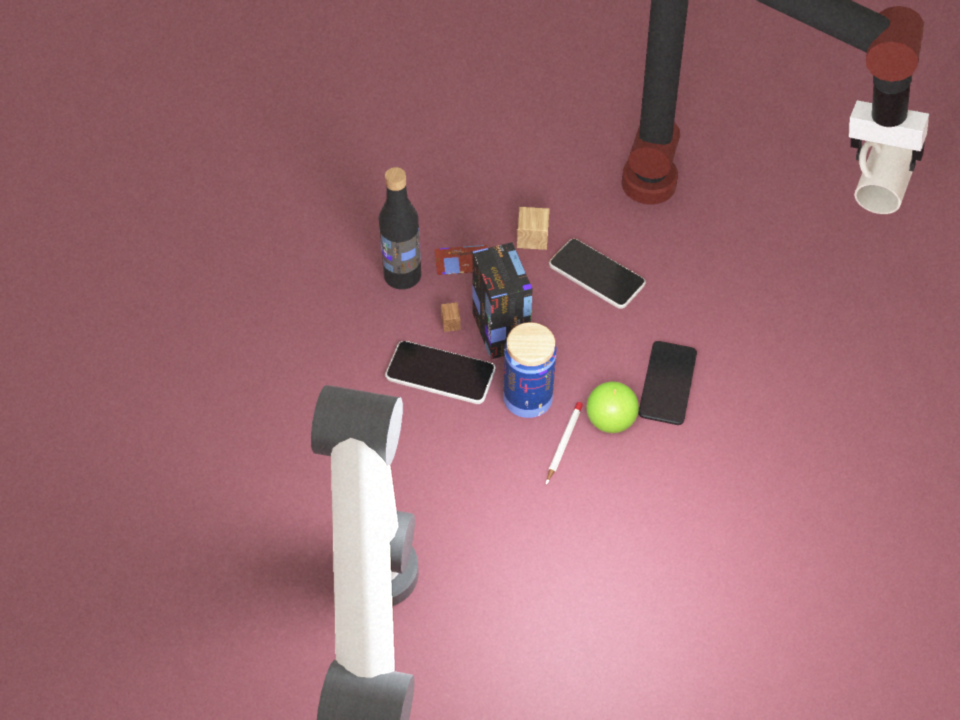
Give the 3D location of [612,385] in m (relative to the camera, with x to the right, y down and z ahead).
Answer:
(0.191, 0.037, 1.972)

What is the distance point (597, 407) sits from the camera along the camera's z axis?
6.432ft

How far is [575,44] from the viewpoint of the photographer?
2.48m

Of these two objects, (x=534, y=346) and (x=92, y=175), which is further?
(x=92, y=175)

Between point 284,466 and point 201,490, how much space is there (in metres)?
0.12

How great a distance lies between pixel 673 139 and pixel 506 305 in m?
0.44

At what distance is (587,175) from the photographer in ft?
7.54

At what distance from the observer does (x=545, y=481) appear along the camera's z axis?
1.96 metres

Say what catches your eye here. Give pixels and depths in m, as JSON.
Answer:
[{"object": "box", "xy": [499, 295], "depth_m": 1.959}, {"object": "bottle", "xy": [399, 234], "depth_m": 2.049}]

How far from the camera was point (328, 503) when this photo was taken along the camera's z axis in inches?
76.23

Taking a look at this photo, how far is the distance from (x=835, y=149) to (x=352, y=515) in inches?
49.53

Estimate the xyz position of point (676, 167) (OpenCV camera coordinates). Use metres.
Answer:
(0.326, -0.319, 2.268)

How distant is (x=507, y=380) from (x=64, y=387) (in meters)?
0.67

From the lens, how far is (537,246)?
2.20 meters

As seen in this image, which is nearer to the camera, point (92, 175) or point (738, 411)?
point (738, 411)

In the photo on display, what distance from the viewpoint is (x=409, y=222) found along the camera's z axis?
2.04 meters

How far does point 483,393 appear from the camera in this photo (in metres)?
2.04

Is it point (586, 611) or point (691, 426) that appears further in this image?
point (691, 426)
